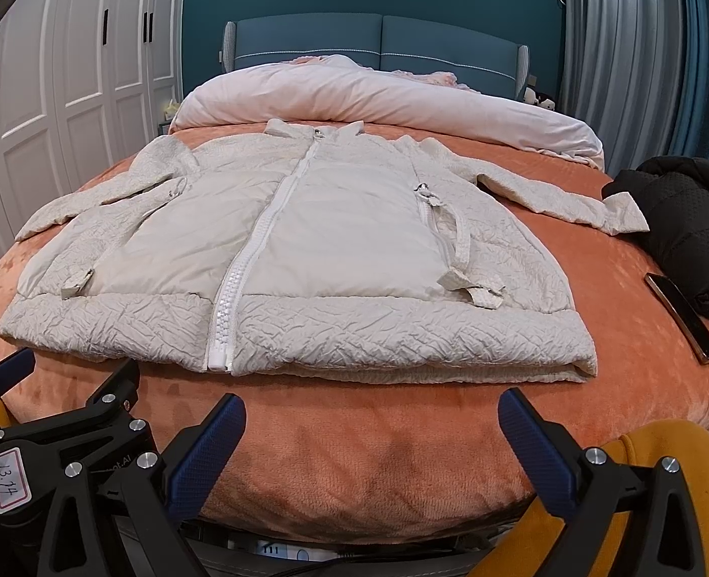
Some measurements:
Q1. Which is the far one, point (189, 502) or point (314, 294)?
1: point (314, 294) 2: point (189, 502)
A1. 1: point (314, 294)

Q2. Estimate how far from the lens point (376, 289) is.
1: 15 centimetres 2: 29 centimetres
A2. 1: 15 centimetres

Q3. Given point (291, 47) and point (212, 347), return the one farther from the camera.
1: point (291, 47) 2: point (212, 347)
A3. 1: point (291, 47)

Q4. Distance of point (419, 104) from the lens?
1: 265 centimetres 2: 183 centimetres 3: 127 centimetres 4: 88 centimetres
A4. 4: 88 centimetres

Q5. Check whether the distance from the camera to point (475, 373) is below 28 centimetres.
1: Yes 2: No
A5. 1: Yes

Q6. Could you tell me how far apart point (212, 347) and point (475, 373) really are?
1: 13 centimetres 2: 28 centimetres
A6. 1: 13 centimetres

